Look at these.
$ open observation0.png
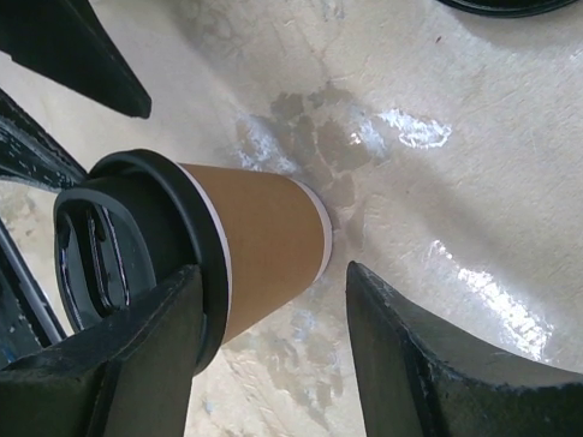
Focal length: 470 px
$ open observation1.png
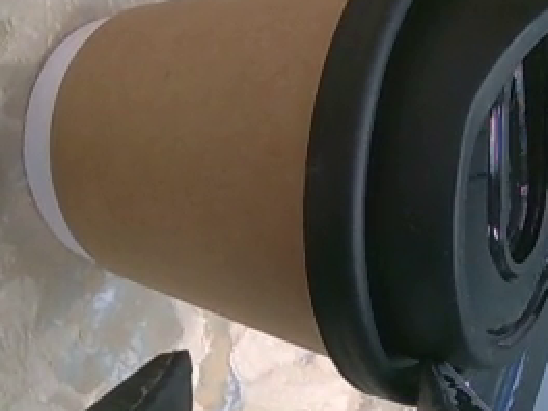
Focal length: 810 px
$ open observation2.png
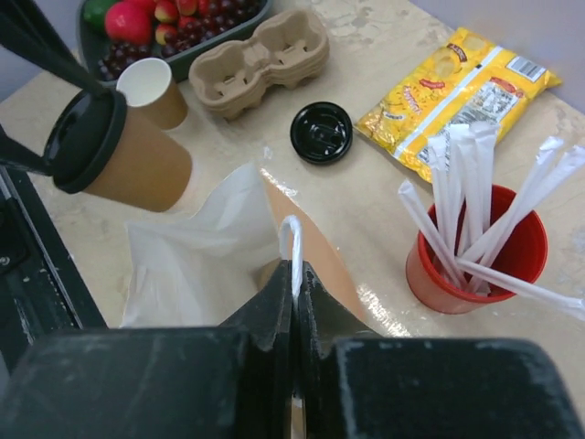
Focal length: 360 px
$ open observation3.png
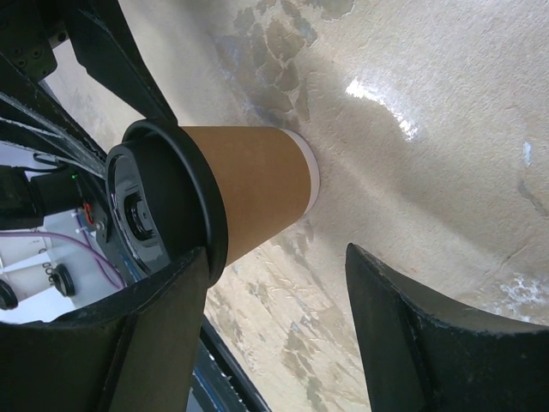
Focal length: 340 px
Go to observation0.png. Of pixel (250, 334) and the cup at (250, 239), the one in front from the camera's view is the cup at (250, 239).
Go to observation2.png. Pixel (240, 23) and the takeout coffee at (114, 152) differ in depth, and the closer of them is the takeout coffee at (114, 152).
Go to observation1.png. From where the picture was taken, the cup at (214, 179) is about 14cm away.
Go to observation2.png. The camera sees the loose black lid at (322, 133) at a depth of 53cm.
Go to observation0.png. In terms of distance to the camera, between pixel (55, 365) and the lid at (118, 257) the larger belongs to the lid at (118, 257).
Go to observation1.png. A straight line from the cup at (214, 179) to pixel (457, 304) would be 5cm long.
